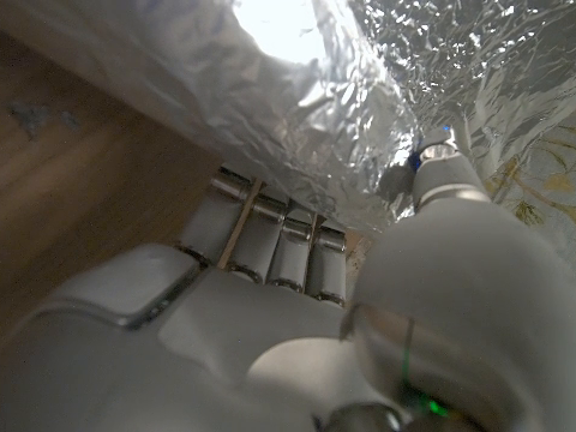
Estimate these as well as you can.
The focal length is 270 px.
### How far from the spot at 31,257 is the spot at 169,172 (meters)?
Around 0.076 m.

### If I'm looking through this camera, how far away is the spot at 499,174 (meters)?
It's about 0.502 m away.

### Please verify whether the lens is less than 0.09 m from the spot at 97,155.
Nope.

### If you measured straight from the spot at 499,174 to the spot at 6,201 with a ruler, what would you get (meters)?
Roughly 0.662 m.

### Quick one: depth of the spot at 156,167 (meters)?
0.163 m.

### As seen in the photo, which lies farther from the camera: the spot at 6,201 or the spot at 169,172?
The spot at 169,172, I'd say.

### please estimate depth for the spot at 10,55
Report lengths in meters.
Close to 0.105 m.

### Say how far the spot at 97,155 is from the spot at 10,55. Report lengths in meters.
roughly 0.043 m

